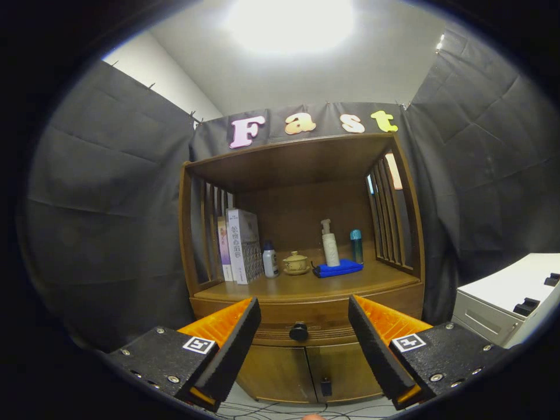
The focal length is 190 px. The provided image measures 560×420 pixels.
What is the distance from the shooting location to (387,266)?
48.2 cm

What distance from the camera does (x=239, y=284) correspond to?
50.6 cm

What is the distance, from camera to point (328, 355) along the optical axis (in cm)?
28.5

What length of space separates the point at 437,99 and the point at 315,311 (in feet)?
5.115

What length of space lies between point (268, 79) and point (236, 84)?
16.38 inches

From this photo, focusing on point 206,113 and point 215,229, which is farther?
point 206,113

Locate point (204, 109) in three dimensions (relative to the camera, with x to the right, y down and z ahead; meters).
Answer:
(-1.005, -1.459, 1.981)

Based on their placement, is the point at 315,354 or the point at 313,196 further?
the point at 313,196

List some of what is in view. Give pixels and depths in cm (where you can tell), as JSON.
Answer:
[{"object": "round dark knob", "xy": [298, 332], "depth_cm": 29.1}, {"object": "wooden cabinet", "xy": [303, 361]}, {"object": "blue cloth", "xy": [339, 269], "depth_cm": 50.4}]

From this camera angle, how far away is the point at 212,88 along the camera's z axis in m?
1.924

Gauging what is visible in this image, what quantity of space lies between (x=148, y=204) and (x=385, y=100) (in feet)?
7.226

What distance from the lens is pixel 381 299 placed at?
0.986 feet

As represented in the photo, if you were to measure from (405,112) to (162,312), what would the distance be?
2360 millimetres

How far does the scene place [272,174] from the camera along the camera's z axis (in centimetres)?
59.5

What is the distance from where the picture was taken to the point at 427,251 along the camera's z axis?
0.929 metres

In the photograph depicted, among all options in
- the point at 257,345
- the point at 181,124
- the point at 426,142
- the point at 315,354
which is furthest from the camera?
the point at 181,124

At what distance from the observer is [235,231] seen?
20.97 inches

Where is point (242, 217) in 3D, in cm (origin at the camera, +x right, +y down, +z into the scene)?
(-11.3, 2.6, 56.6)
